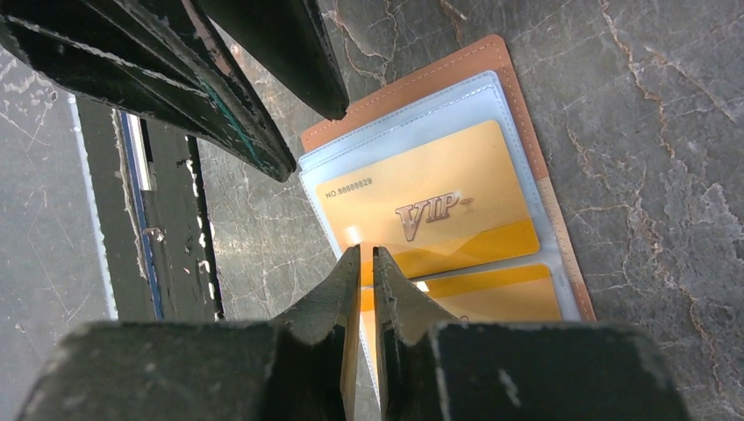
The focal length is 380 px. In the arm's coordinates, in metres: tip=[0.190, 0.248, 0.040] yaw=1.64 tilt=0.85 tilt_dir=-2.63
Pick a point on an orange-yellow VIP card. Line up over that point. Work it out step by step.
Orange-yellow VIP card: at (430, 203)
Spot straight below the gripper: (398, 238)
Offset right in the image ≈ 0.020 m
Offset up in the image ≈ 0.019 m
Image right, in the arm's axes = (cos(yaw), sin(yaw)) = (cos(1.64), sin(1.64)) = (-0.069, 0.998)
Image up, in the arm's axes = (-sin(yaw), cos(yaw)) = (-0.998, -0.069)
Move = offset right × image right + offset up × image up = 0.020 × (-0.069, 0.998) + 0.019 × (-0.998, -0.069) = (-0.020, 0.019) m
Goal = tip + move = (0.190, 0.248) + (-0.020, 0.019) = (0.170, 0.267) m
Distance to move = √((-0.020)² + 0.019²) = 0.028 m
Lined up already (within 0.02 m)? 0.028 ≥ 0.02, so no
